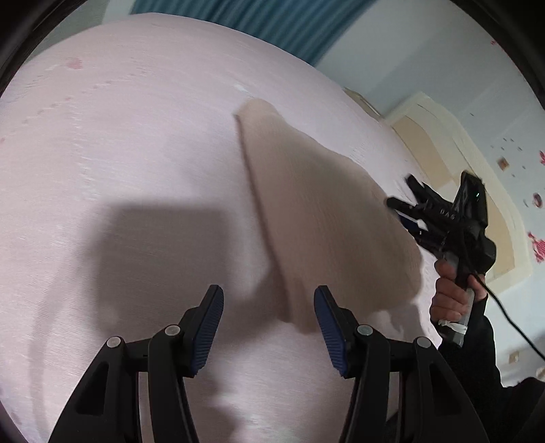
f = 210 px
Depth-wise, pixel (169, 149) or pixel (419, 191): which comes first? Pixel (169, 149)
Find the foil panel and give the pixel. No foil panel in this image
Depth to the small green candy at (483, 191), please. Not in view
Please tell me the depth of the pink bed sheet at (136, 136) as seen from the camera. 17 cm
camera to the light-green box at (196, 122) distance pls Can't see any light-green box
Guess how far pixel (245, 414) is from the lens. 11 cm
